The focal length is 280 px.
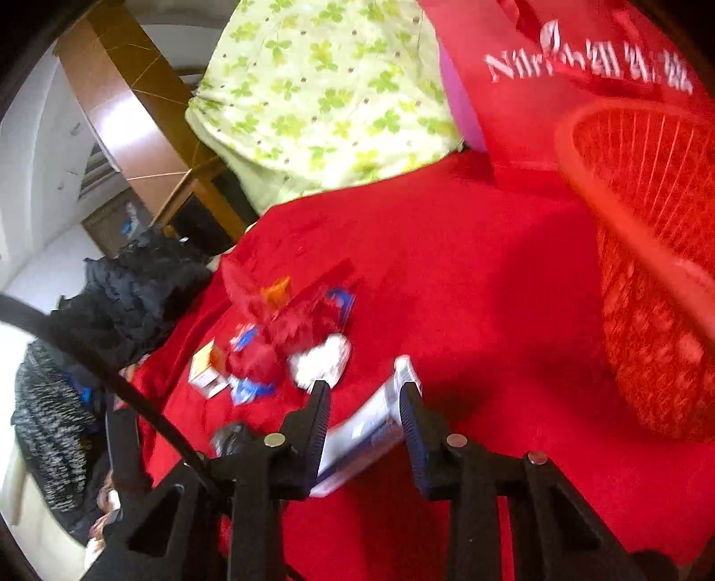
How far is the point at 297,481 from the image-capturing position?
65 mm

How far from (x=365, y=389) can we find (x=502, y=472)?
172 mm

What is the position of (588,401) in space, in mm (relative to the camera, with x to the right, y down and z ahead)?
(142, 54, 123)

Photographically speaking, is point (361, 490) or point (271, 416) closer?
point (361, 490)

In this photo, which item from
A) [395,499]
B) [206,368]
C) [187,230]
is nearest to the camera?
[395,499]

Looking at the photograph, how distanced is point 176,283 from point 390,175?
692mm

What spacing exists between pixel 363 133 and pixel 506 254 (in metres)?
0.769

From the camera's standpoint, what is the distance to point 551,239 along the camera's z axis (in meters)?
0.225

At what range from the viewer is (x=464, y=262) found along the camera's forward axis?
27.5 centimetres

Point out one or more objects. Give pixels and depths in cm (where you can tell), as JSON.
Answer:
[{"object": "red mesh basket", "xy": [647, 250]}, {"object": "white medicine box", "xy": [370, 424]}, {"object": "black jacket", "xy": [138, 286], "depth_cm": 56.3}]

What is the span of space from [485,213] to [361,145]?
64.2 cm

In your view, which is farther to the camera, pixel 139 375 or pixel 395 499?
pixel 139 375

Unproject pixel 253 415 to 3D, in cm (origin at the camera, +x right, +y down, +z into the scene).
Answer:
(-13.0, 12.0, 29.4)

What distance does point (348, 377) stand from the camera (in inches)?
9.91

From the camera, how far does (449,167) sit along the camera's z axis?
520mm

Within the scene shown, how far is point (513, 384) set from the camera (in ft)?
0.536

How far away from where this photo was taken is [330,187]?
81.2 centimetres

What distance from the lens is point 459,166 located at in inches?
19.29
